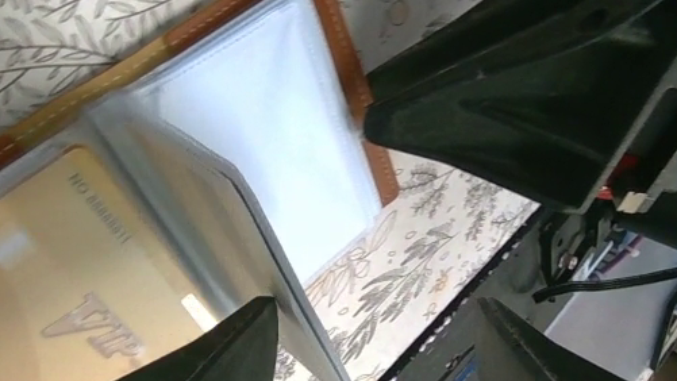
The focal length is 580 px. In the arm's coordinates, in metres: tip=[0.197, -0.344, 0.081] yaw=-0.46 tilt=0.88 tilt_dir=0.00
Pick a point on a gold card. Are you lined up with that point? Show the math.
Gold card: pixel (14, 289)
Going straight down, the gripper lands at: (225, 212)
Error right in the image ≈ -0.065 m
Error up in the image ≈ 0.009 m (as if seen from straight overhead; perspective puts the point's pixel below the landing spot)
Image right, in the arm's axes = (cos(yaw), sin(yaw)) = (cos(-0.46), sin(-0.46)) = (0.896, -0.444)
Image up, in the arm's axes = (-sin(yaw), cos(yaw)) = (0.444, 0.896)
Move = error right × image right + error up × image up = -0.065 × (0.896, -0.444) + 0.009 × (0.444, 0.896) = (-0.054, 0.037) m
New position = tip + move = (0.197, -0.344) + (-0.054, 0.037) = (0.143, -0.307) m
Length of the move = √((-0.054)² + 0.037²) = 0.065 m
Lined up (within 0.02 m)? 0.065 ≥ 0.02, so no
